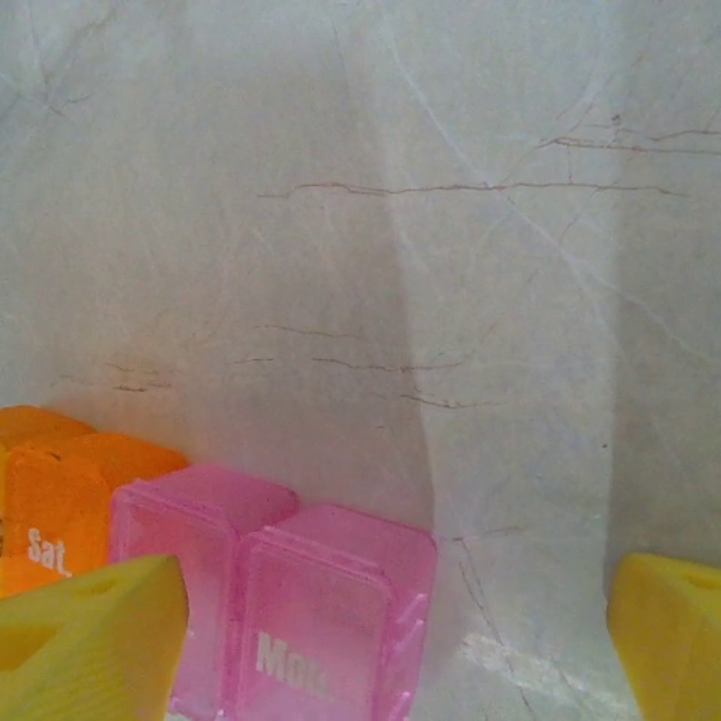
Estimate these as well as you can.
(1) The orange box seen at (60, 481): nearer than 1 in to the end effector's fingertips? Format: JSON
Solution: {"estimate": false}
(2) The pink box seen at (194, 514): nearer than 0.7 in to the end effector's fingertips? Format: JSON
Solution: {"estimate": false}
